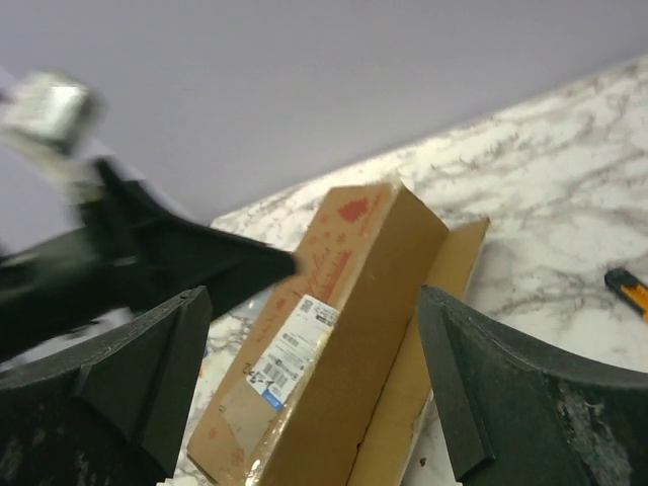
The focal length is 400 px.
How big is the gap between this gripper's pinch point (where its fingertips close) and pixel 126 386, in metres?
0.073

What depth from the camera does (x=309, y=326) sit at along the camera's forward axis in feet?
1.575

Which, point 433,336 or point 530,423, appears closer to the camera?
point 530,423

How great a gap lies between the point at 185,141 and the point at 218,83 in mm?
198

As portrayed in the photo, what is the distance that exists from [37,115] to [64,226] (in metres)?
0.760

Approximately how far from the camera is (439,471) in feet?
1.386

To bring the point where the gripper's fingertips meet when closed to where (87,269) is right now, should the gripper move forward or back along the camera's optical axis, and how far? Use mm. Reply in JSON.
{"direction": "forward", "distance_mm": 70}

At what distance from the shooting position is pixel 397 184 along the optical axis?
1.764 feet

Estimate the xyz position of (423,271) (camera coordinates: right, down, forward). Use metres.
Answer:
(0.133, 0.036, 0.546)

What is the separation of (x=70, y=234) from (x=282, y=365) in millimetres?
297

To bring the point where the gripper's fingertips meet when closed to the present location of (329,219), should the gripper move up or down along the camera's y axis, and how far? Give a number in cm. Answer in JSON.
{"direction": "up", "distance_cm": 5.9}

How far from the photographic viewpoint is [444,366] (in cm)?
11.9

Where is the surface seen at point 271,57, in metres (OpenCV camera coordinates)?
(-0.099, -0.339, 0.708)

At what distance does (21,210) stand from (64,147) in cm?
74.3

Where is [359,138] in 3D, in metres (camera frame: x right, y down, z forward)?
(0.067, -0.222, 0.817)

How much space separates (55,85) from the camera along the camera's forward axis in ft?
0.715

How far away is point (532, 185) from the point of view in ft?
1.864

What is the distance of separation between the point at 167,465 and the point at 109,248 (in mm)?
143

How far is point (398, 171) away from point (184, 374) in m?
0.690

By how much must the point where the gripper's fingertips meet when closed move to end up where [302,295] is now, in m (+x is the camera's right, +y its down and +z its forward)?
(-0.027, 0.045, 0.371)

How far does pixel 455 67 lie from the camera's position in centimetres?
66.2

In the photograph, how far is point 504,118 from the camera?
681mm

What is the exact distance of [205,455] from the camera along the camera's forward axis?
45.6cm

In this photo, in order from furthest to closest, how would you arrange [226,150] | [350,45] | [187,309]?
[226,150]
[350,45]
[187,309]

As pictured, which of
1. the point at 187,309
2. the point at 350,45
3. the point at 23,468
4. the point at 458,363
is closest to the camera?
the point at 23,468

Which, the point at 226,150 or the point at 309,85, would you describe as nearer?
the point at 309,85

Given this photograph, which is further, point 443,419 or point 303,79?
point 303,79
